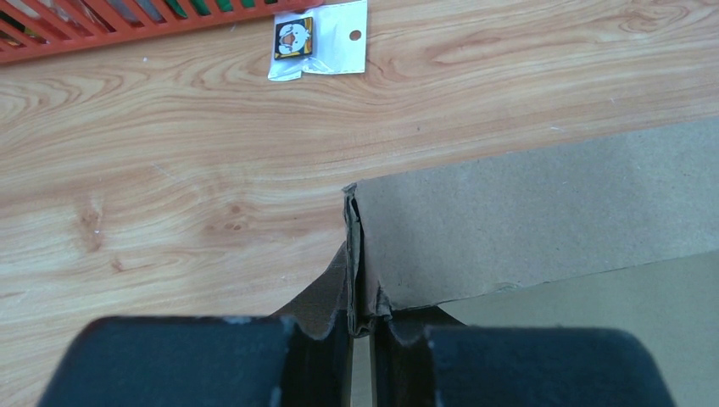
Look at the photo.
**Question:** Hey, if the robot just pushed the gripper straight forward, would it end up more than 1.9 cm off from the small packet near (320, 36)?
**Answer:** yes

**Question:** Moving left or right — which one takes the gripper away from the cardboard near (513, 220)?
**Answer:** left

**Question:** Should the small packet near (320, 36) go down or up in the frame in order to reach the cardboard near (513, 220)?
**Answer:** down

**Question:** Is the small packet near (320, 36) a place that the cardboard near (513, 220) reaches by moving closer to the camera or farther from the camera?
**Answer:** farther

